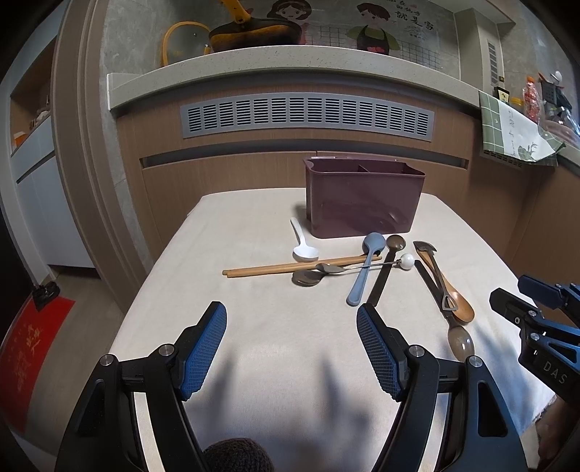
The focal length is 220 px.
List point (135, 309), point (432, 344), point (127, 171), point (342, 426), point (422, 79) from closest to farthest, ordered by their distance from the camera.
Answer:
point (342, 426)
point (432, 344)
point (135, 309)
point (422, 79)
point (127, 171)

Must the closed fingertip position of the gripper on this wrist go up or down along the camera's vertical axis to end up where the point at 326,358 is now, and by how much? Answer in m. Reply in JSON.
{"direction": "down", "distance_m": 0.065}

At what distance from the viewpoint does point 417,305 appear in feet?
0.720

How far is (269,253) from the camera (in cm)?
30.6

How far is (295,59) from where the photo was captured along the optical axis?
12.60 inches

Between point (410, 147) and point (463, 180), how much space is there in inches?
8.17

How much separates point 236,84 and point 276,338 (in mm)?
465

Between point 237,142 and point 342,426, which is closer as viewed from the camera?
point 342,426

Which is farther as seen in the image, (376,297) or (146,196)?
(146,196)

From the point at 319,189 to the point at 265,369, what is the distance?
0.736 feet

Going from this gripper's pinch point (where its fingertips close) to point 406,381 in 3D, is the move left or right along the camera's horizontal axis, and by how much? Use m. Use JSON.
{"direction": "right", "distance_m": 0.041}

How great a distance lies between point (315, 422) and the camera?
0.130 m

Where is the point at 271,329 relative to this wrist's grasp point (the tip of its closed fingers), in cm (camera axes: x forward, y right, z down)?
(7.6, -1.9, 4.7)

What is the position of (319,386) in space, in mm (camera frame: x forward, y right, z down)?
(156, 23, 115)

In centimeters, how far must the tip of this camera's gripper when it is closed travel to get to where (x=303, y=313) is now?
9.9

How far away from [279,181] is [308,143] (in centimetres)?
10.9

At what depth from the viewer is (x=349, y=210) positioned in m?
0.308

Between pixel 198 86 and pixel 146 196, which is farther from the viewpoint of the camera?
pixel 146 196

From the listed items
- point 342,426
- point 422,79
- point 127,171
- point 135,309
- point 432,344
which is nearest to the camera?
point 342,426

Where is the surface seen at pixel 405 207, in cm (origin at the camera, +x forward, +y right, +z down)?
(31.5, 18.0, -6.0)

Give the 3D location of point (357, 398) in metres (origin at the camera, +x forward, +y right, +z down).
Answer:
(0.144, 0.054, 0.123)

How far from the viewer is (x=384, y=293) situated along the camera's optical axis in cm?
23.9

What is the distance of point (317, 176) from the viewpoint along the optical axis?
278mm

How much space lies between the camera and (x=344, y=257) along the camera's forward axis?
28.6 centimetres

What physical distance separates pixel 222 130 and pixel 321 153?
22.3cm

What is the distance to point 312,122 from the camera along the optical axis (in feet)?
1.366

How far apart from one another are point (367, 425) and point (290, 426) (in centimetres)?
6.0
